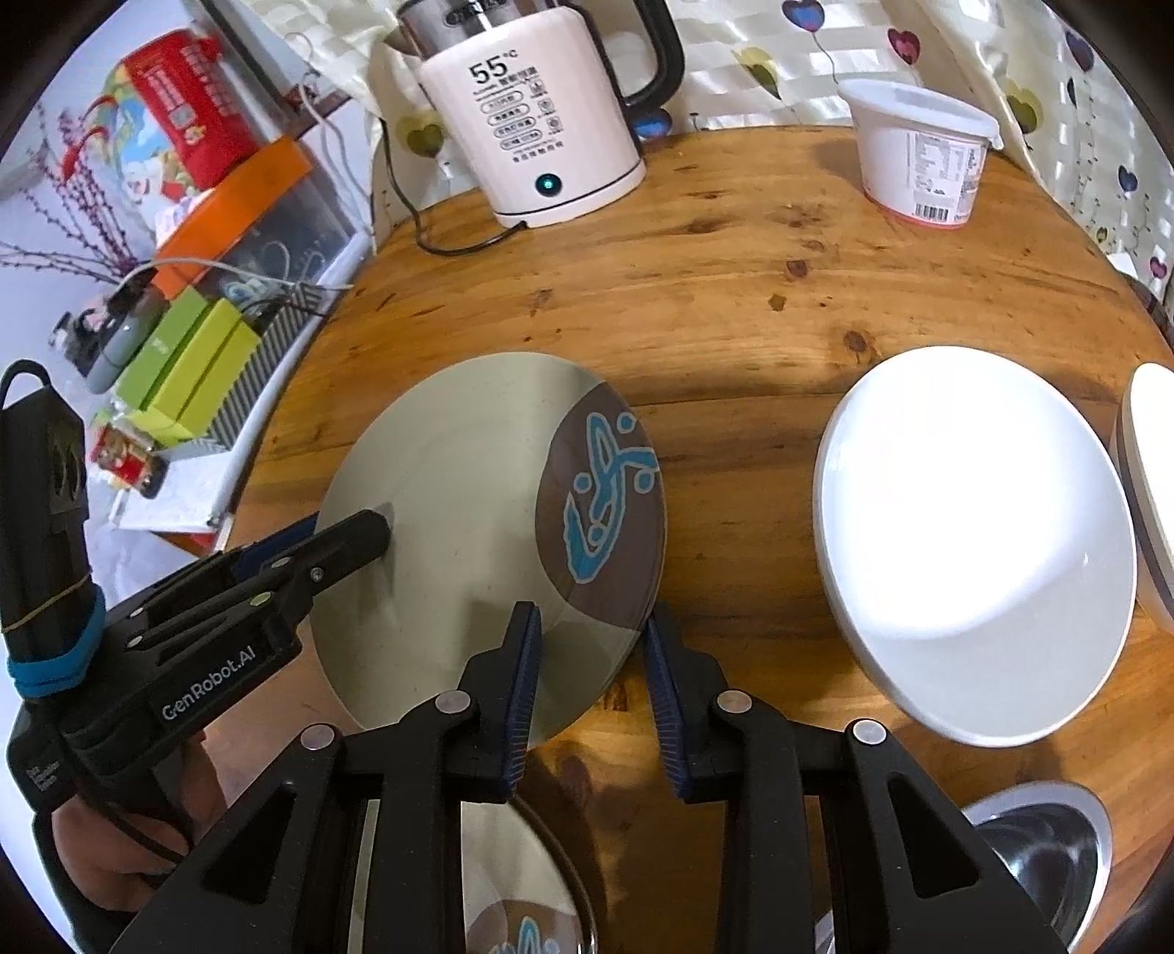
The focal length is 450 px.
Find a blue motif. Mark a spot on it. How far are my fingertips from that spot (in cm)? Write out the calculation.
Where the fingertips would meet: pixel (589, 622), depth ≈ 12.9 cm
Blue motif: pixel (588, 548), depth ≈ 12.9 cm
Forward = object depth − fingertip depth = 12.9 − 12.9 = 0.0 cm
Right of the fingertips ≈ 0.0 cm
Down from the fingertips ≈ -2.2 cm
Straight-line distance = √(forward² + right² + down²) = √(0.0² + 0.0² + (-2.2)²) = 2.2 cm
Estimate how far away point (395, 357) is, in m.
0.295
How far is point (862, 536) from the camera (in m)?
0.090
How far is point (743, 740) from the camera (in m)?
0.065
